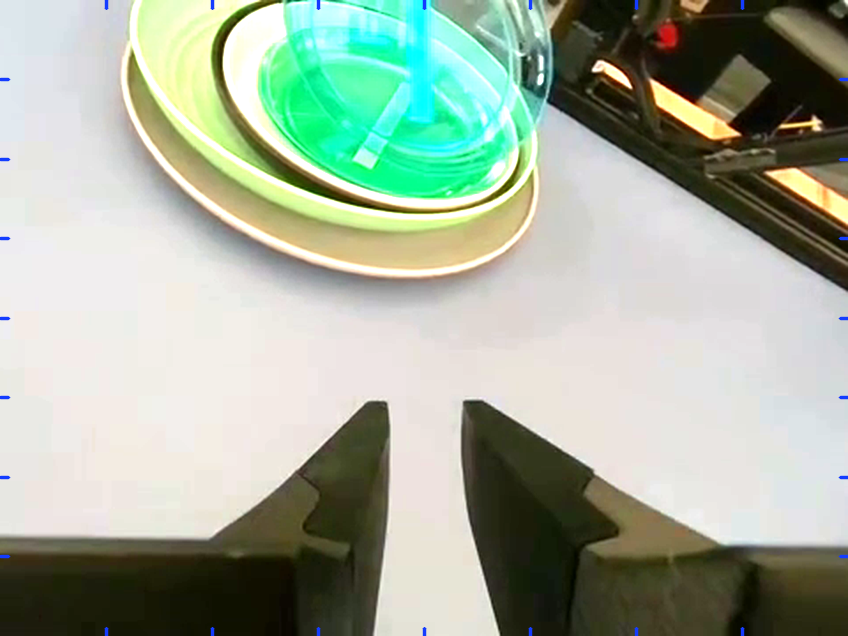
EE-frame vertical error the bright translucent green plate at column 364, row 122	5 cm up
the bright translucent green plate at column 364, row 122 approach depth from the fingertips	28 cm
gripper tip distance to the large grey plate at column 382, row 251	20 cm
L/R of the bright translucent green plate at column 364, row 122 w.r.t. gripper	left
